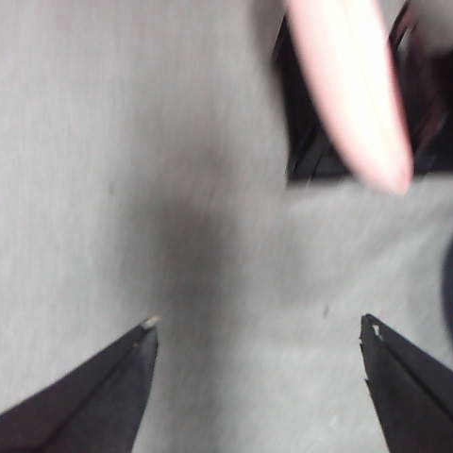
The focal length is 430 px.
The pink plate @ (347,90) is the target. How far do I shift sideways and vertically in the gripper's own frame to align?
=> Right 0.044 metres / up 0.060 metres.
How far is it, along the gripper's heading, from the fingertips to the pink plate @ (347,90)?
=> Around 0.127 metres.
